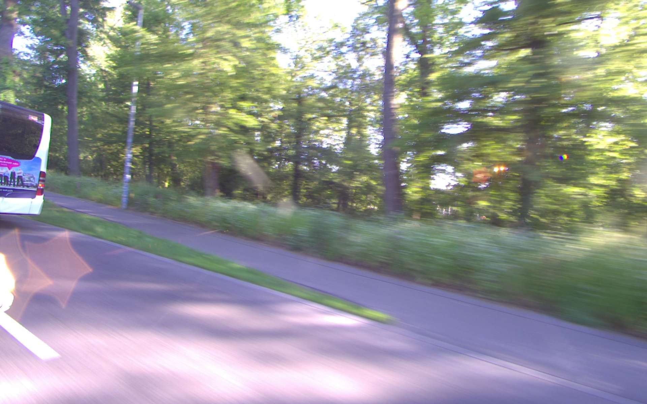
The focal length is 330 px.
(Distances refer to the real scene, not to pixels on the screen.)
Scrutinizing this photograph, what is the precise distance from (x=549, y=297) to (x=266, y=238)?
710 cm

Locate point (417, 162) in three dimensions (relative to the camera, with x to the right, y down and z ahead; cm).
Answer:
(388, -195, 1394)

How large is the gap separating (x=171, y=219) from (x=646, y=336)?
538 inches

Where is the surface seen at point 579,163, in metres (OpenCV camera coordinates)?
(6.58, -1.19, 8.59)

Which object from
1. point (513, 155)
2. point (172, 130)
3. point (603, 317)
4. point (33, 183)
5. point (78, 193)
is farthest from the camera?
point (78, 193)

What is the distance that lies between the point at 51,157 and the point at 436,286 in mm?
9217

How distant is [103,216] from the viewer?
12.3 meters

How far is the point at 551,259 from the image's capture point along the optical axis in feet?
19.5

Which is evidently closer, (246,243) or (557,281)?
(557,281)

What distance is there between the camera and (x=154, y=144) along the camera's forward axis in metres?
25.5

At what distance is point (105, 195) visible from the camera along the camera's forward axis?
1664 centimetres

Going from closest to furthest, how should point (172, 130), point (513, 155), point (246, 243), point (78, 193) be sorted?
point (246, 243), point (172, 130), point (513, 155), point (78, 193)

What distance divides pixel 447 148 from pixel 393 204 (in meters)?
4.17

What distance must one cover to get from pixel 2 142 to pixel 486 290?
10.4 m

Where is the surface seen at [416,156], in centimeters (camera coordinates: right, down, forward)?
(325, -188, 1180)

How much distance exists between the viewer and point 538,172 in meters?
11.1

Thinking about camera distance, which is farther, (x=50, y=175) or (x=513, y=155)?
(x=513, y=155)

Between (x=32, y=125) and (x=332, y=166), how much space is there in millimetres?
9914

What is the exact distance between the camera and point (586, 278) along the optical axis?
5.98m

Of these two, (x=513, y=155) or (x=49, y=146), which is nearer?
(x=49, y=146)

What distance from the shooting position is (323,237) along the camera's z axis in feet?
28.2

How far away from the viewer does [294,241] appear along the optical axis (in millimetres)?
9439

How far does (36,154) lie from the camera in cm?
755
